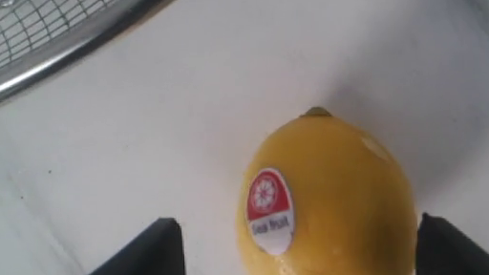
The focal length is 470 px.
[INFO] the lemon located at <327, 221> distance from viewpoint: 12.2 cm
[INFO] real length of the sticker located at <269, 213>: 2.3 cm
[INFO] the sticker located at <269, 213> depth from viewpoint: 12.7 cm
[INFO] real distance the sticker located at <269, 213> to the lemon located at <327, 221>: 1.6 cm
